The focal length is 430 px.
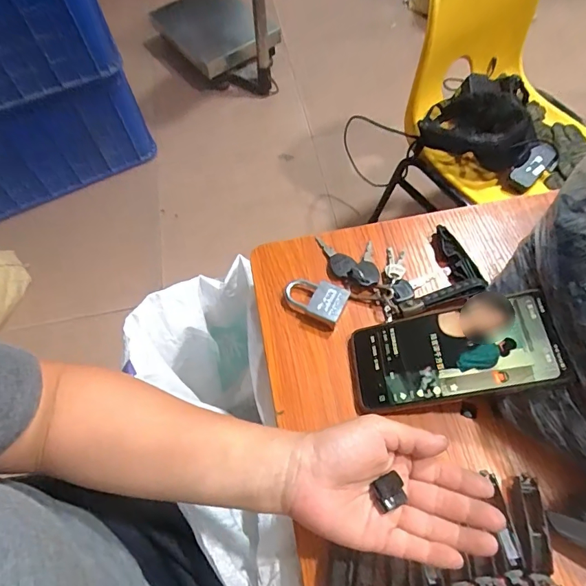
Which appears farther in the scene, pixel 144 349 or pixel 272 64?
pixel 272 64

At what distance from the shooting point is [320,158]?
4.392ft

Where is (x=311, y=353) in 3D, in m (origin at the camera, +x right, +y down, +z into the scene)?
(0.018, 0.058, 0.412)

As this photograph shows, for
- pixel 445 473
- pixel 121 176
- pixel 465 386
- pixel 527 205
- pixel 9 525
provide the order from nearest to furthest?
pixel 9 525
pixel 445 473
pixel 465 386
pixel 527 205
pixel 121 176

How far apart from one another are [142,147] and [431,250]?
118.3 cm

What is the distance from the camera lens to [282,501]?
0.916 feet

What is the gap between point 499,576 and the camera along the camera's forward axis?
0.319 metres

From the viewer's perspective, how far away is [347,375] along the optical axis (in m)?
0.397

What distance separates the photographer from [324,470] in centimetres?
27.7

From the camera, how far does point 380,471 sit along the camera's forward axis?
0.292 meters

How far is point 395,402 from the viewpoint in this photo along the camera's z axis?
0.369 meters

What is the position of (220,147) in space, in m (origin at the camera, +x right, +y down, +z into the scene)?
(-0.252, -0.506, 1.497)

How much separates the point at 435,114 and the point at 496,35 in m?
0.221

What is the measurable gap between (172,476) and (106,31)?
1168 millimetres

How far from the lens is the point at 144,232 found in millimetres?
1321

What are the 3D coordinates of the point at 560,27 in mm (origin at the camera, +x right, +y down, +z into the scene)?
(993, -986, 1600)

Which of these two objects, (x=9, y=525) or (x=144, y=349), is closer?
(x=9, y=525)

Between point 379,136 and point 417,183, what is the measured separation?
265 mm

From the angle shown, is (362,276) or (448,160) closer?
(362,276)

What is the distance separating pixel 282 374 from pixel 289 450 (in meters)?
0.120

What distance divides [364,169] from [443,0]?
21.72 inches

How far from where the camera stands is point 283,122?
1.455 metres

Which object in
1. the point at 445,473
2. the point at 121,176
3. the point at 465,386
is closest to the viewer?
the point at 445,473
